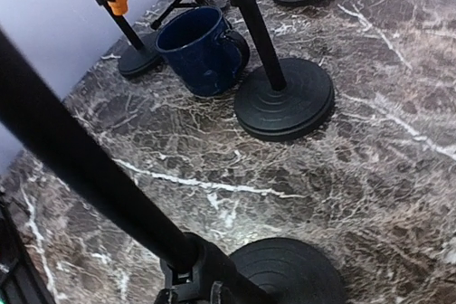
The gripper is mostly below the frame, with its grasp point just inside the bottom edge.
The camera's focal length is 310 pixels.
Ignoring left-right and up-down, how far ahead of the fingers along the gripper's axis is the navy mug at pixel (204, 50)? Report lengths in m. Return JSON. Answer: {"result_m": 0.277}
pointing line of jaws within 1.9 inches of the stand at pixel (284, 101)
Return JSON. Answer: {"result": false}
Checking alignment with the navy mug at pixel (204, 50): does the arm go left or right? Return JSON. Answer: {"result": "right"}
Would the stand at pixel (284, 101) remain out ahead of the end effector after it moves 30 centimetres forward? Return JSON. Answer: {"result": false}
